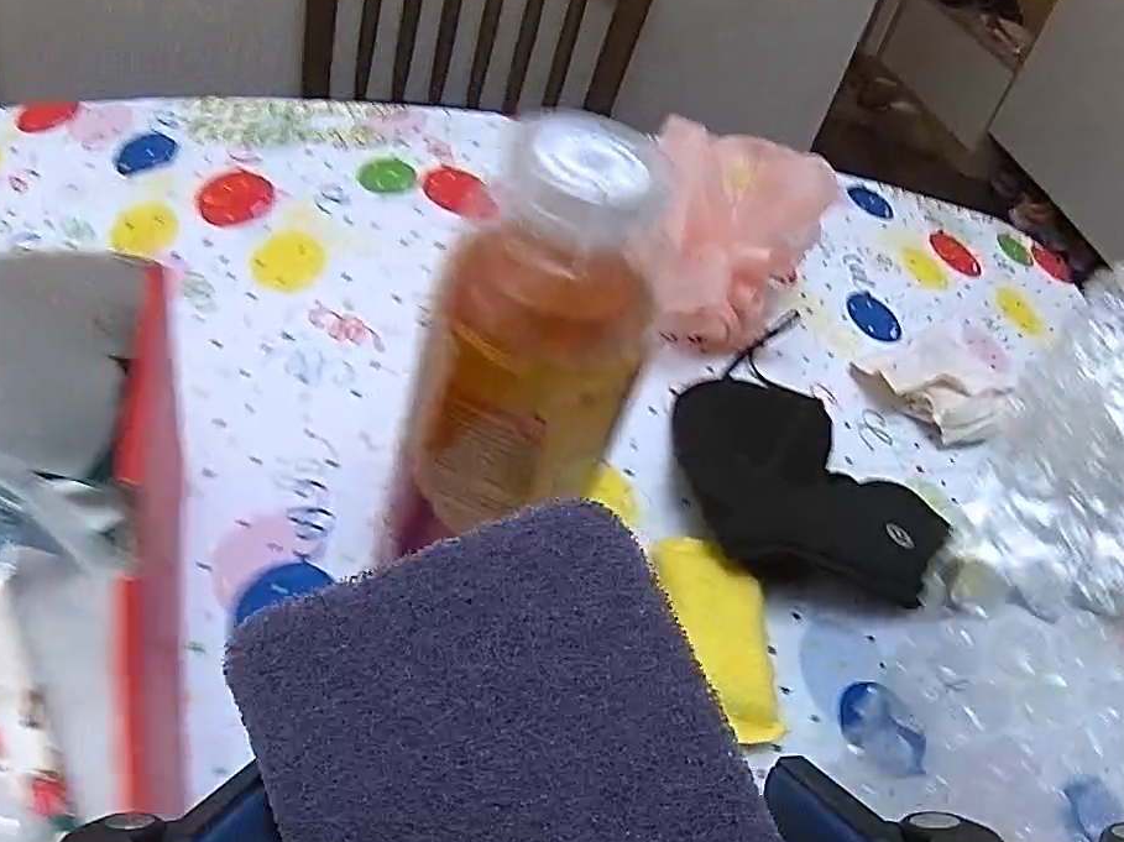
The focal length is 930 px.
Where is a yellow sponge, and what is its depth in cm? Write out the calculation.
Location: (715, 599)
Edges: (687, 538), (783, 734)
Apparent size = sqrt((783 - 687)^2 + (734 - 538)^2) = 218 px
Physical size ≈ 8.7 cm
Depth = focal length * physical size / apparent size = 930 * 8.7 / 218 = 37.1 cm
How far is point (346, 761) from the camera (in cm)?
12.2
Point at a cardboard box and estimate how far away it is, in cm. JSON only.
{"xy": [42, 359], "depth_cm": 28.3}
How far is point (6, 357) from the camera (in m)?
0.278
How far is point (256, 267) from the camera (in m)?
0.426
